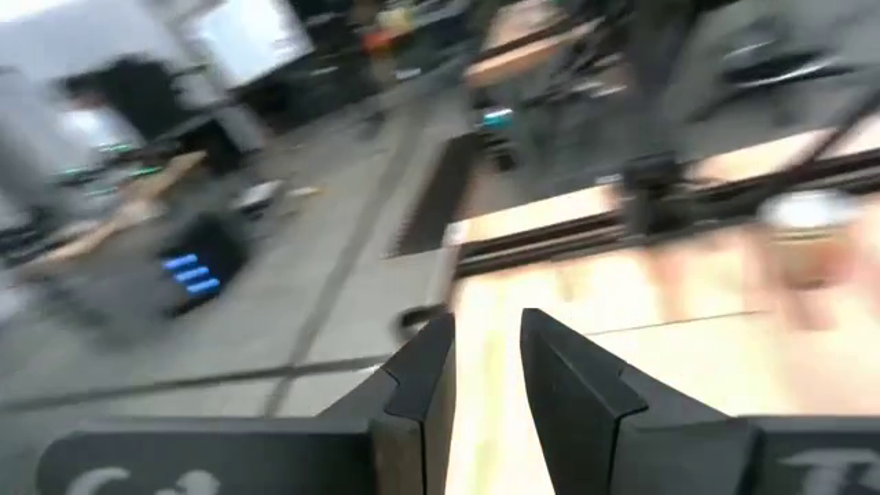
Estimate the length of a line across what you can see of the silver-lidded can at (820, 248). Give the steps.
True size ~ 11.5 cm
Endpoints: (801, 191), (831, 282)
Apparent size = sqrt((831 - 801)**2 + (282 - 191)**2) = 96 px
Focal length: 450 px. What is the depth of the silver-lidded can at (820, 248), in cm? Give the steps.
Depth = focal length * true size / apparent size = 450 * 11.5 / 96 = 53.9 cm
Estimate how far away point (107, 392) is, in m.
2.968
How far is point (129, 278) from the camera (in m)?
4.006
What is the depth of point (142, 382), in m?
2.888
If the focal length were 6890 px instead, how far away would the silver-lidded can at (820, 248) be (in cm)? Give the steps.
Depth = focal length * true size / apparent size = 6890 * 11.5 / 96 = 825.4 cm
